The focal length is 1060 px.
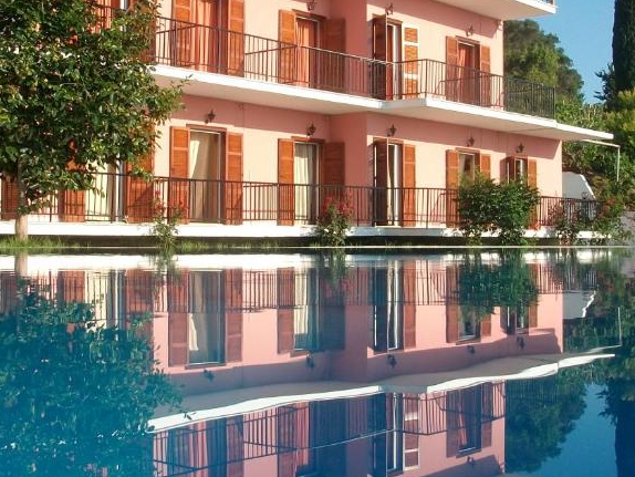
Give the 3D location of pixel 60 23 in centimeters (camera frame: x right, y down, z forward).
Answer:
(-340, -284, 1403)

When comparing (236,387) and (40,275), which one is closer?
(236,387)

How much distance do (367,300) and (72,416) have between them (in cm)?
524

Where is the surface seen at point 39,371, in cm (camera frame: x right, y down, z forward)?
(-109, 52, 420)

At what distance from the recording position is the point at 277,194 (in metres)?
23.6

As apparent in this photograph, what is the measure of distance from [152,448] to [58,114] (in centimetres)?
1173

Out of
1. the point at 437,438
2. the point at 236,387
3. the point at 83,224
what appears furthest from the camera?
the point at 83,224

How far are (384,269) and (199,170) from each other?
378 inches

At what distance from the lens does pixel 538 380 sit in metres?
4.06

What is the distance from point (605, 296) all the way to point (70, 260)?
8183 millimetres

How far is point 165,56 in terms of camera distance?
21.3 m

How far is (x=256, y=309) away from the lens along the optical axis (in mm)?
7603

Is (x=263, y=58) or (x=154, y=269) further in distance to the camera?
(x=263, y=58)

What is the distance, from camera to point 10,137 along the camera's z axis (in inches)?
556

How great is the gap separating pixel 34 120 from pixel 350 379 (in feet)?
36.0

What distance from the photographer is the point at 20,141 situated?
46.6 ft

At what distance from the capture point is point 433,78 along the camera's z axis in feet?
87.4

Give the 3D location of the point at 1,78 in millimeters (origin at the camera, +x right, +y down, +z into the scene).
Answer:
(-4098, -2084, 13802)

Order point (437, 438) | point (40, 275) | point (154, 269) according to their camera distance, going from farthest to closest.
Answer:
point (154, 269) → point (40, 275) → point (437, 438)

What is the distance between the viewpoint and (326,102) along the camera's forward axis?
23.9 m

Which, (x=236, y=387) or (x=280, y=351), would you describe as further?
(x=280, y=351)

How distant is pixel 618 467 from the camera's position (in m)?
2.59

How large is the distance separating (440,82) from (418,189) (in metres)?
2.90
